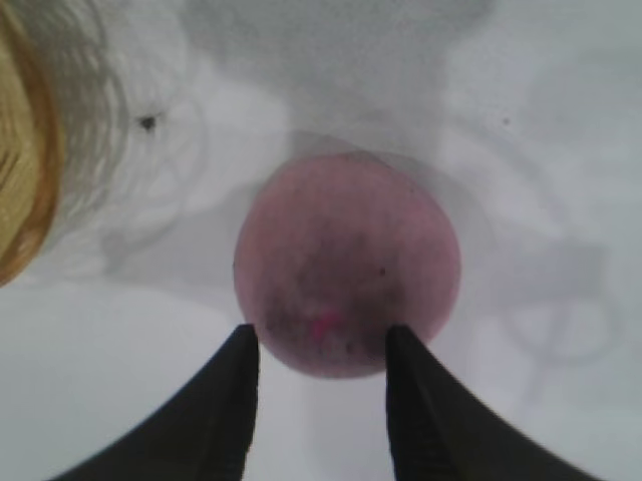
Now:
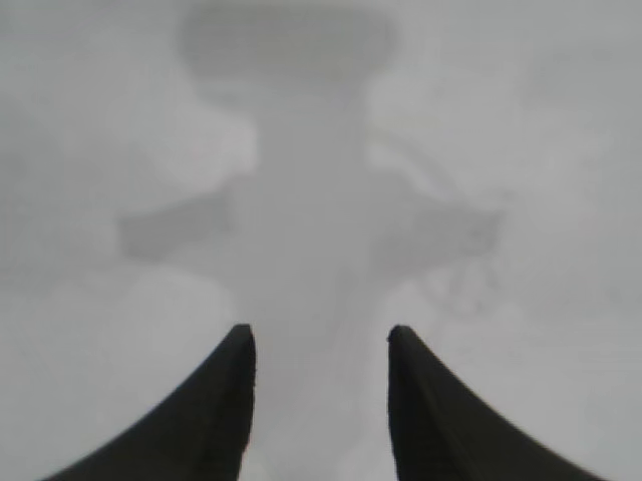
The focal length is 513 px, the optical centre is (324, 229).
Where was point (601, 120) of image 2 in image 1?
out of view
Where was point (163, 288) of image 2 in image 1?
[544, 183]
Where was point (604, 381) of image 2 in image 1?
out of view
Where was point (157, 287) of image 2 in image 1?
[538, 180]
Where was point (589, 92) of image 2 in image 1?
out of view
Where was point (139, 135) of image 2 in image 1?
out of view
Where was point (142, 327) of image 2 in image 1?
[493, 233]
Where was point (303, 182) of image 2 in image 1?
out of view
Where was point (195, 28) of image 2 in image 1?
out of view
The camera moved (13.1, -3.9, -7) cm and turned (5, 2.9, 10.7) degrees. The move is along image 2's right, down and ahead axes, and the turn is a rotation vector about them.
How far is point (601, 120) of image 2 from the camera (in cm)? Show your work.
Same point in image 1: out of view, so can't triangulate
Depth ≈ 22.9 cm
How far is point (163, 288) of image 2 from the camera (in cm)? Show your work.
Same point in image 1: (544, 183)
Lens distortion: small
With the camera's turn undone = (544, 183) rotated by (-5, -2.9, -10.7) degrees = (505, 192)
Disparity in x = 505 − 163 = 342 px
Pixels from centre = 505 − 324 = 181 px
Depth = (focal length × move right − pixels from centre × move ahead) ÷ disparity = (513 × 13.1 − 181 × (-7)) ÷ 342 = (6720.3 − (-1267)) ÷ 342 = 7987.3 ÷ 342 = 23.4 cm
